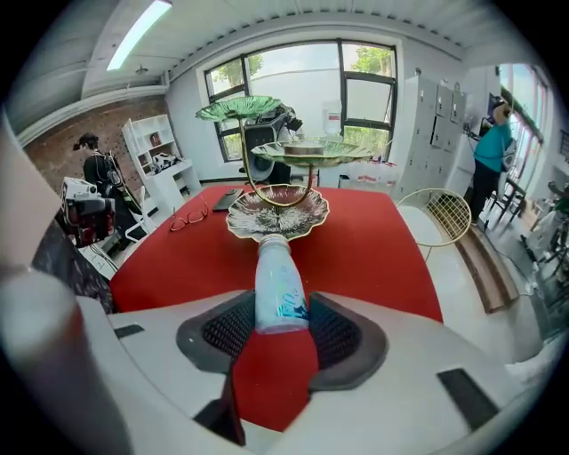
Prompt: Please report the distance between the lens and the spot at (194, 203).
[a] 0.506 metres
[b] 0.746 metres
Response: a

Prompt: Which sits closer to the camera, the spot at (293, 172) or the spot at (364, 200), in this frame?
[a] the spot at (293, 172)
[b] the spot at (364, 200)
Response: b

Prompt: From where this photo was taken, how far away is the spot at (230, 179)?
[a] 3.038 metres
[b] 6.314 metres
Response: a

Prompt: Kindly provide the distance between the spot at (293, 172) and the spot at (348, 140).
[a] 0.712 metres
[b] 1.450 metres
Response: b

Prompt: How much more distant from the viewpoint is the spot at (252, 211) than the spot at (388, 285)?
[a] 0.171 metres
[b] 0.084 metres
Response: a

